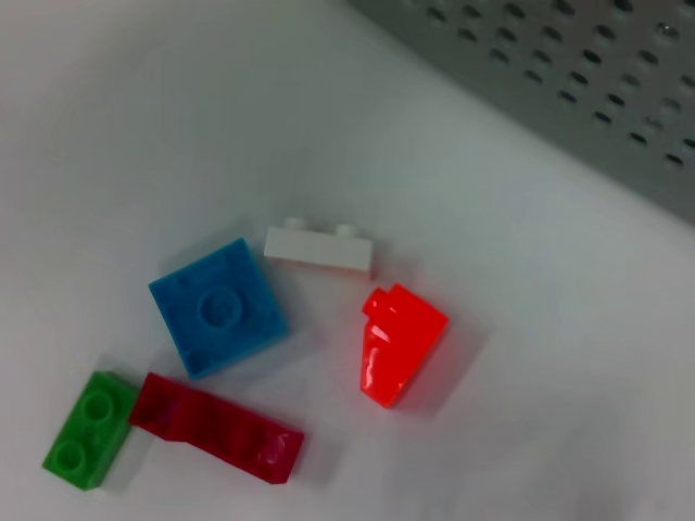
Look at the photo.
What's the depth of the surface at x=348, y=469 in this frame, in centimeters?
19.3

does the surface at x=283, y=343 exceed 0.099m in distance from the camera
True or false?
true

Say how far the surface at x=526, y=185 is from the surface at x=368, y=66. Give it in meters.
0.065

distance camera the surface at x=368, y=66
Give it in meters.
0.219

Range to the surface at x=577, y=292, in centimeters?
20.1

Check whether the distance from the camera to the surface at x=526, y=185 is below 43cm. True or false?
true

